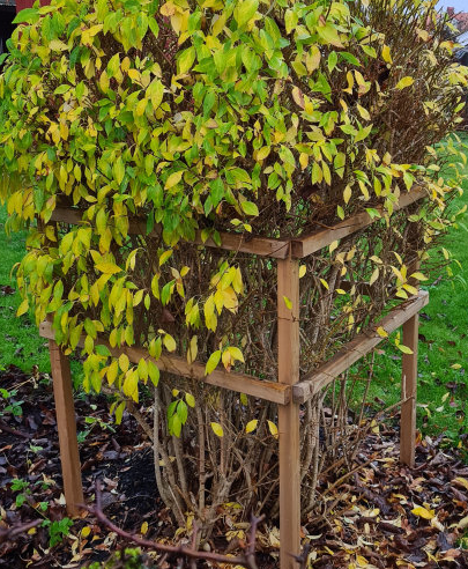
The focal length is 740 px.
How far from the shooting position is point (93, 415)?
4.65 m

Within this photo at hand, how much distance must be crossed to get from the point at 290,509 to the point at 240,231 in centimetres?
112

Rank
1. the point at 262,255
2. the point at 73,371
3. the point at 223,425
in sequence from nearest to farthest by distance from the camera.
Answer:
1. the point at 262,255
2. the point at 223,425
3. the point at 73,371

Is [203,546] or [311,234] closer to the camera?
[311,234]

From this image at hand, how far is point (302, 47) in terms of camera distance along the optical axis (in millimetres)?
2406

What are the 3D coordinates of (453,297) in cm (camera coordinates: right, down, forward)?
(198, 12, 672)

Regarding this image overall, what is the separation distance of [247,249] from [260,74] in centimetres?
61

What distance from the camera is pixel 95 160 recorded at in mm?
2760

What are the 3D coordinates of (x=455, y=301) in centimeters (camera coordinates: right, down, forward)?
(197, 15, 662)

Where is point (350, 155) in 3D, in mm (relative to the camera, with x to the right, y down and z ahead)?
(418, -462, 2675)

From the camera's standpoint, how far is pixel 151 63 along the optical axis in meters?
2.60

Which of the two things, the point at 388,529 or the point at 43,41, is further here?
the point at 388,529

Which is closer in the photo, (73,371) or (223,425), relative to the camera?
(223,425)

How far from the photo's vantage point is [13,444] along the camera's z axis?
14.4 feet

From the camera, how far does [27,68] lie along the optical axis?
2.93 m

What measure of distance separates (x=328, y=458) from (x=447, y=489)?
2.22ft

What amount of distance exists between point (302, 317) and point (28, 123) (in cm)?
137

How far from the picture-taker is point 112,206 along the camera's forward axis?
9.52ft

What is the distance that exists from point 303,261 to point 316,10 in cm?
105

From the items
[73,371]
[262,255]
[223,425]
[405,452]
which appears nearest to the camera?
[262,255]

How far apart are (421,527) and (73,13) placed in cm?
281

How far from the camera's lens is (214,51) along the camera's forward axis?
2329mm

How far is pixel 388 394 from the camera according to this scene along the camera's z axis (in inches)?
196
